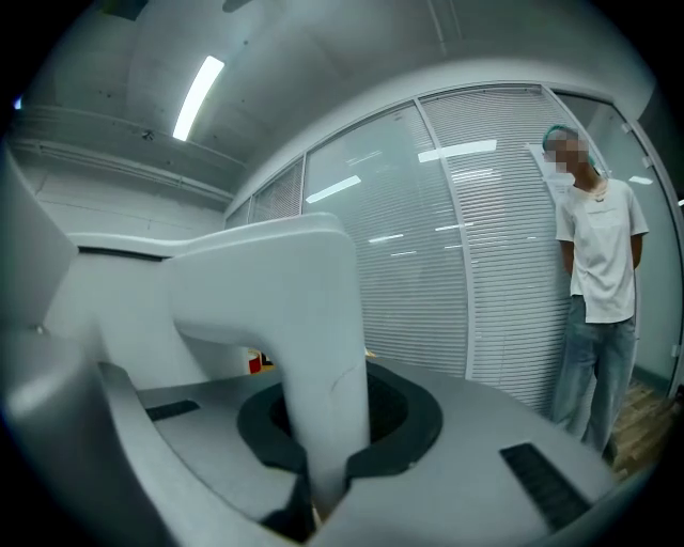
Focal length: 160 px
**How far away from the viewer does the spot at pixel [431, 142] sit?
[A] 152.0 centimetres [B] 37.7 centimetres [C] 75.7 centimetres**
C

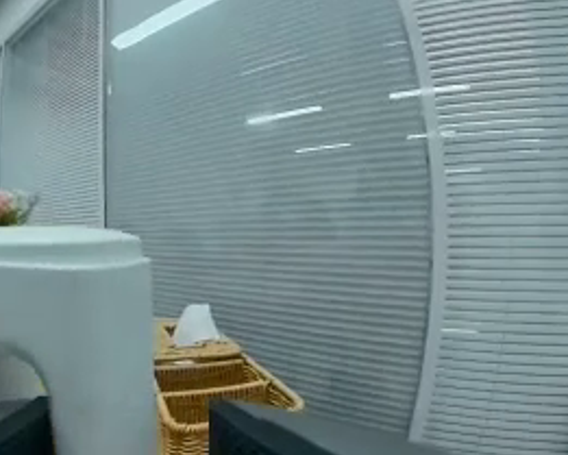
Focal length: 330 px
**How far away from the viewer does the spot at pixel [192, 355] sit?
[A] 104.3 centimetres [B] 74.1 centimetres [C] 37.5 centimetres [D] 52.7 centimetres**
C

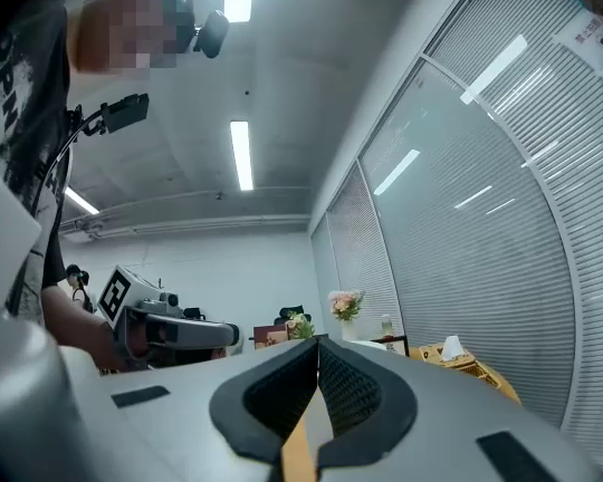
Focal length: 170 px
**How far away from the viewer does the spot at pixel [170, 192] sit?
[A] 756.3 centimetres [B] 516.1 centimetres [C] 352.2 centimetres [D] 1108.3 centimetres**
C

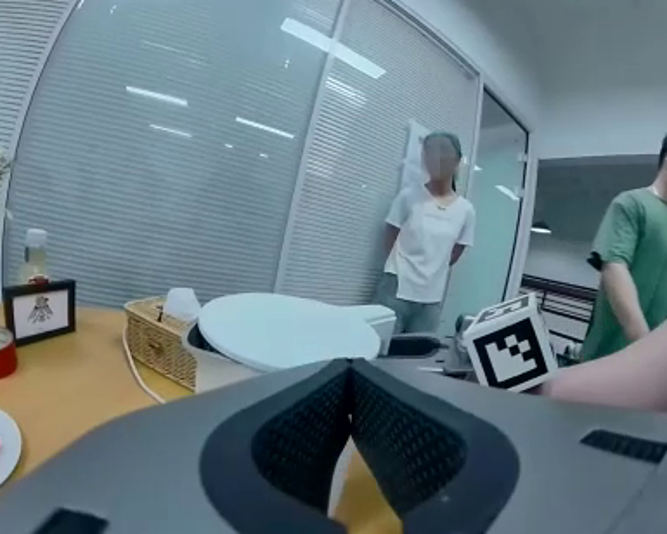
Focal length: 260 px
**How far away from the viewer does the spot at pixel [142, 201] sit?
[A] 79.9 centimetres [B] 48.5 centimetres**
A

